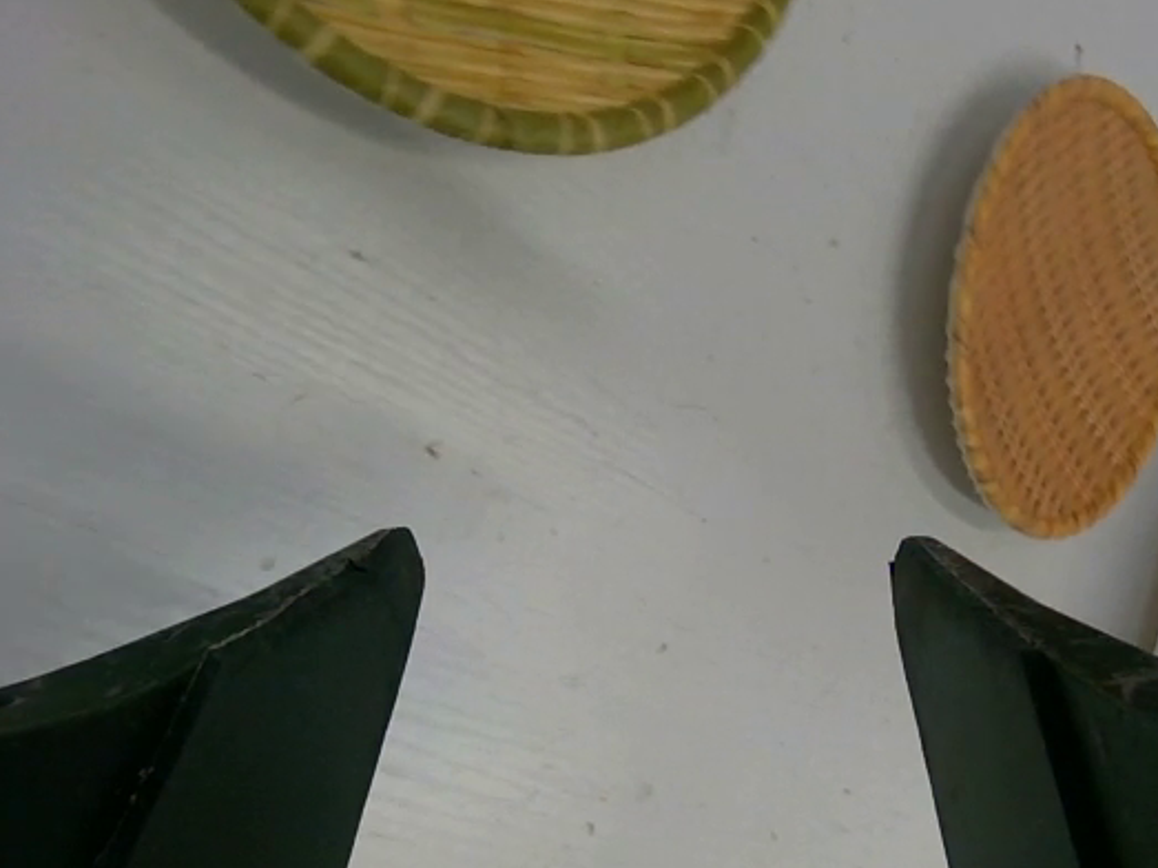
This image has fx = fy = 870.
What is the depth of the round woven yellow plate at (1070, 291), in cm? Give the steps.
True size: about 17.3 cm
Opposite edges: (1056, 535), (1085, 78)
Size in the image = sqrt((1085 - 1056)^2 + (535 - 78)^2) = 458 px
Depth = focal length * true size / size in the image = 870 * 17.3 / 458 = 32.9 cm
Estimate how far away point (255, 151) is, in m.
0.17
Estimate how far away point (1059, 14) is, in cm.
33.8
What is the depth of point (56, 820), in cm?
6.6
